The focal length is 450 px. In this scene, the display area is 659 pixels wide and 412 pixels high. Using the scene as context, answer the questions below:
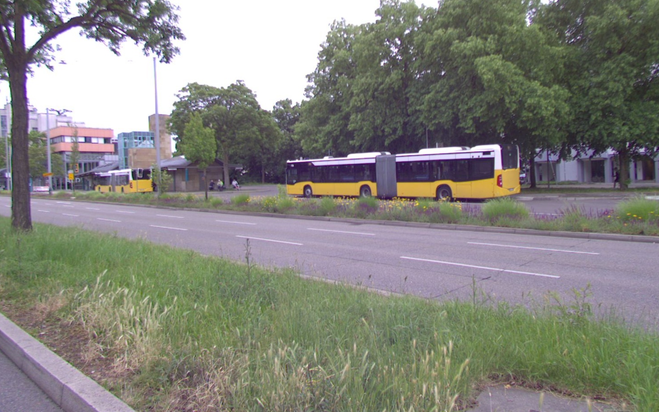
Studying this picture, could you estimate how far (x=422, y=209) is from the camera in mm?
17383

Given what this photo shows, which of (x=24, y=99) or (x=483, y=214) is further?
(x=483, y=214)

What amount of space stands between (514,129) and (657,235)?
18.7 m

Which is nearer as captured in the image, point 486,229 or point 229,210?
point 486,229

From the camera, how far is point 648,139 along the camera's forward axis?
26.6 metres

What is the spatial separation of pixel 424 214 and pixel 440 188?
379 inches

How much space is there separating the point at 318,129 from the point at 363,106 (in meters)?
7.52

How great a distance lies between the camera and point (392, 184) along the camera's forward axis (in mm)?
28037

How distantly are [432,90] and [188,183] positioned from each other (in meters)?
34.4

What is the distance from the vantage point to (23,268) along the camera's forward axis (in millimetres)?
6550

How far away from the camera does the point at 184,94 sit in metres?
53.4

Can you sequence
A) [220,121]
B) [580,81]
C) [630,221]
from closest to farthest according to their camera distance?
[630,221], [580,81], [220,121]

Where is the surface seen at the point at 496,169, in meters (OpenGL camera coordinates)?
(8.64, 1.85, -23.07)

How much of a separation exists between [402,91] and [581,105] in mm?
12195

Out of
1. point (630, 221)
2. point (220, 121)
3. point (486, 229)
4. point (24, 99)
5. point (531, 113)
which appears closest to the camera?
point (24, 99)

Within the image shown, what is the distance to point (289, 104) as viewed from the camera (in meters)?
77.4

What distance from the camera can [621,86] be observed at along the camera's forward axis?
942 inches

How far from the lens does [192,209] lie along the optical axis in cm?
2800

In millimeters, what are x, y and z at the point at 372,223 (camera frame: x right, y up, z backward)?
(1669, -665, -17423)

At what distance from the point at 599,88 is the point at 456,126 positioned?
29.5 ft

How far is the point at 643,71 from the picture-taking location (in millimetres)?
25584

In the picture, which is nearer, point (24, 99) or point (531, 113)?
point (24, 99)

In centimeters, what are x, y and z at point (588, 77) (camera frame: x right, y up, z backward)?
(1538, 742, -2606)
